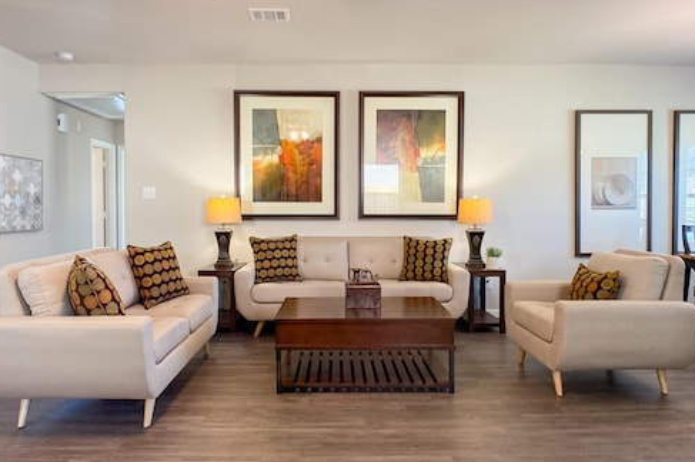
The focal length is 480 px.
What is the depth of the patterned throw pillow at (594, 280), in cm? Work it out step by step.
Opposite edges: (569, 283), (621, 282)
Actual span: about 33.7 cm
Span in pixels = sqrt((621 - 569)^2 + (283 - 282)^2) = 52 px
Depth = focal length * actual span / span in pixels = 480 * 33.7 / 52 = 311.1 cm
